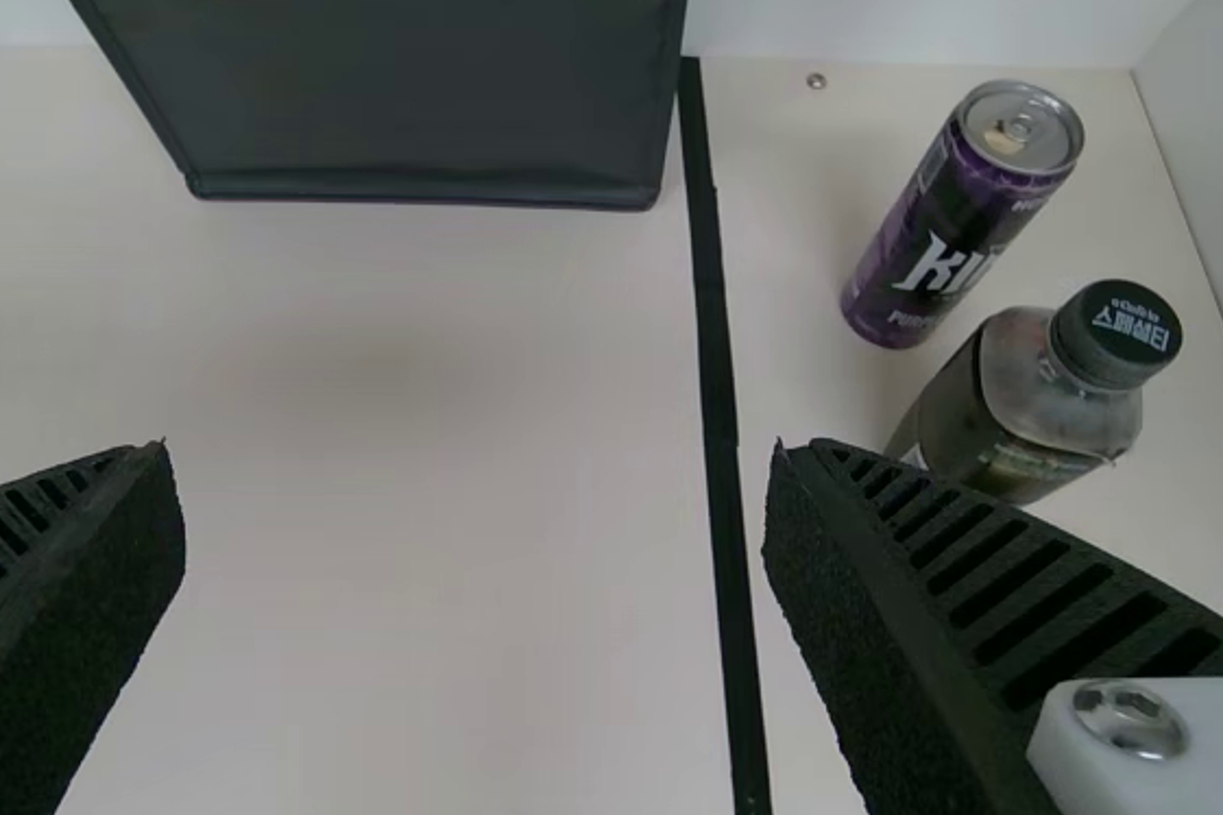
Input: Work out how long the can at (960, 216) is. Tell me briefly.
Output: Roughly 6.2 in at its longest.
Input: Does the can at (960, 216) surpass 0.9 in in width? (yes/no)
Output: Yes.
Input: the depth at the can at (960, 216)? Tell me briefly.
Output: I'd say 15.5 in.
